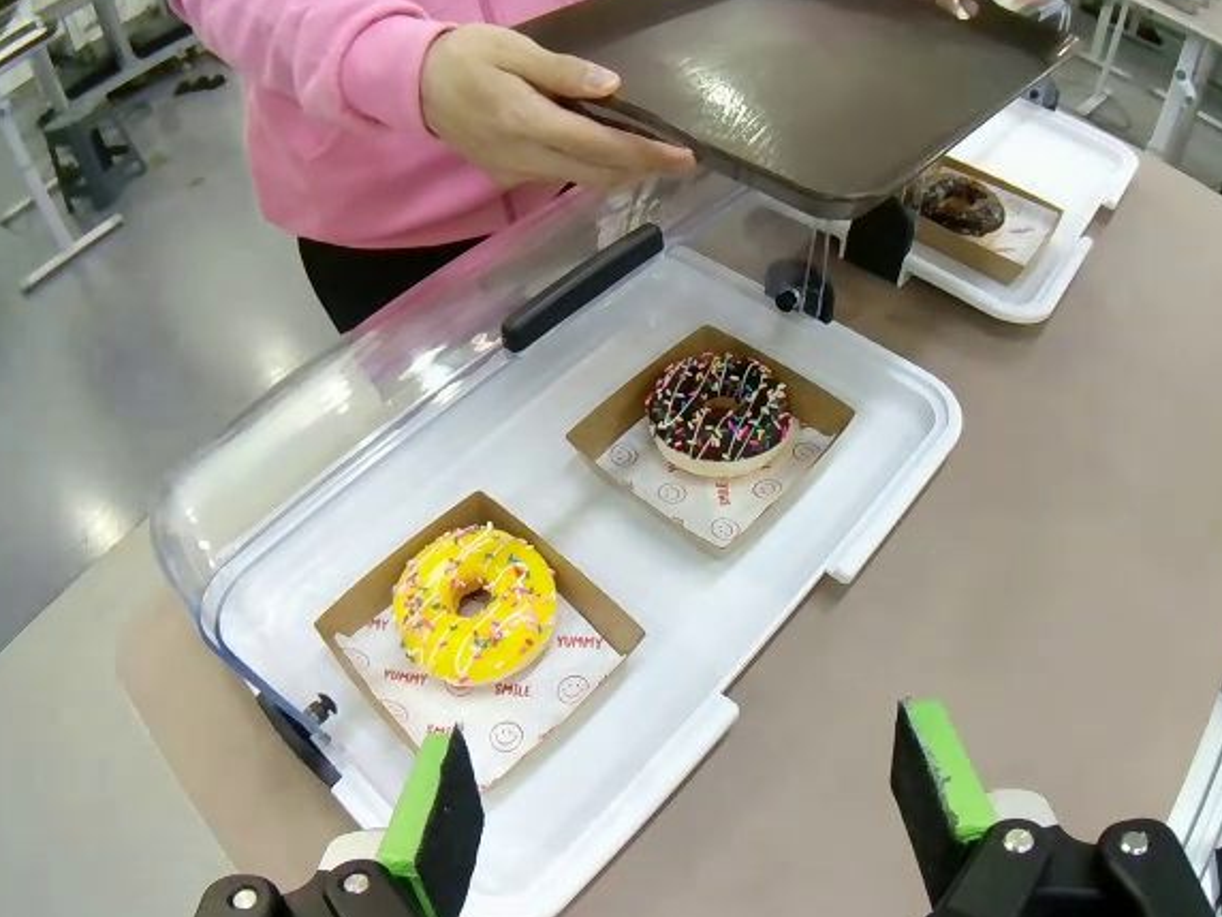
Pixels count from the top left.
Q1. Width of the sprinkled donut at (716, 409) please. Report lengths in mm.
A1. 90 mm

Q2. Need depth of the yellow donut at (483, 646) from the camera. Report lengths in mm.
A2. 401 mm

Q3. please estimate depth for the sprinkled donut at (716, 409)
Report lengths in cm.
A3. 48.5 cm

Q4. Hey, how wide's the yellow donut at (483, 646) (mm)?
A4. 93 mm

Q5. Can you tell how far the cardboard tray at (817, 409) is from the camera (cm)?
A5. 51.4 cm

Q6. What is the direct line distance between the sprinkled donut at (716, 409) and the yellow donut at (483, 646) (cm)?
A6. 20.6 cm

